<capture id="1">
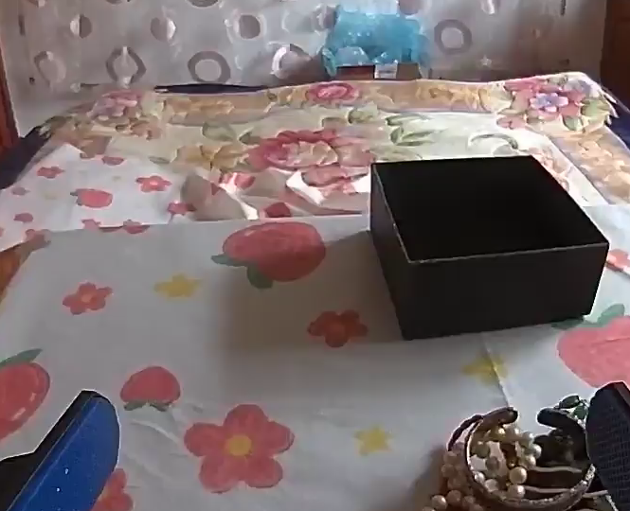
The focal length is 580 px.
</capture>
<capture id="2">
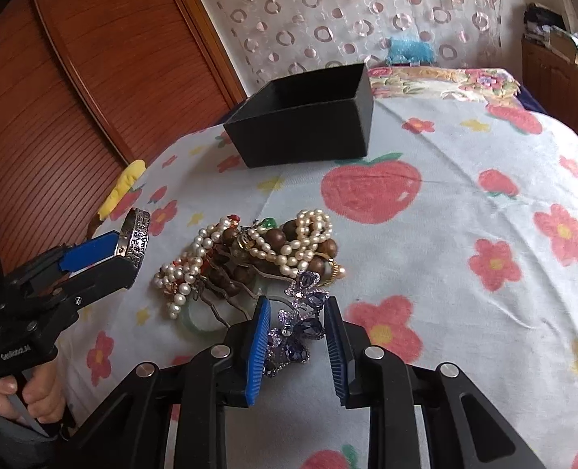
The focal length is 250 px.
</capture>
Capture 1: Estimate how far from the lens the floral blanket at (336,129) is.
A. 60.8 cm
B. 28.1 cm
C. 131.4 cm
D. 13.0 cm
C. 131.4 cm
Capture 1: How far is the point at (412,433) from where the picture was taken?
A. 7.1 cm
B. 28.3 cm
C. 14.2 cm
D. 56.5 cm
B. 28.3 cm
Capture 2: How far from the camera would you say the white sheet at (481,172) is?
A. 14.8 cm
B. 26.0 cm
A. 14.8 cm
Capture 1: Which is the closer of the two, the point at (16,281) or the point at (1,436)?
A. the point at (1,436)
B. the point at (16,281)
A. the point at (1,436)
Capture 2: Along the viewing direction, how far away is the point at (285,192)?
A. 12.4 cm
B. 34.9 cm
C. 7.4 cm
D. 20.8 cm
D. 20.8 cm
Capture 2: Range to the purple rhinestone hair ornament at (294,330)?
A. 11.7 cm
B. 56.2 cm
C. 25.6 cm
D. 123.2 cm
A. 11.7 cm
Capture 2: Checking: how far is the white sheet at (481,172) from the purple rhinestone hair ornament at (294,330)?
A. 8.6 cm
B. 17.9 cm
B. 17.9 cm
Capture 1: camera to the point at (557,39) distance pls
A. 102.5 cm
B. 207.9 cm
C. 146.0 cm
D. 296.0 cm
B. 207.9 cm
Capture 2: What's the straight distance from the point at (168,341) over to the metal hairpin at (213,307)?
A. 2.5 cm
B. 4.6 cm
B. 4.6 cm
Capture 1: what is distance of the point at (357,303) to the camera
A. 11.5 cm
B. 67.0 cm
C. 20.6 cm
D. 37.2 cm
D. 37.2 cm
